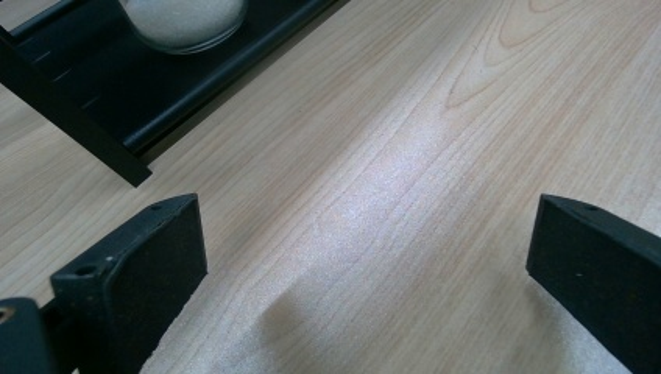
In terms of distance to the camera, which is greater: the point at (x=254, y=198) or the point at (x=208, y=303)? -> The point at (x=254, y=198)
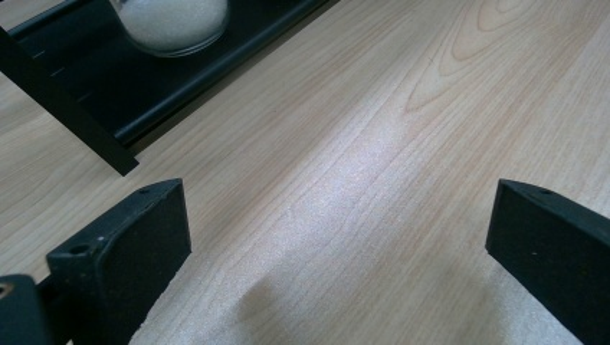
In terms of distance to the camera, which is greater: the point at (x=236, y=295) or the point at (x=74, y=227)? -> The point at (x=74, y=227)
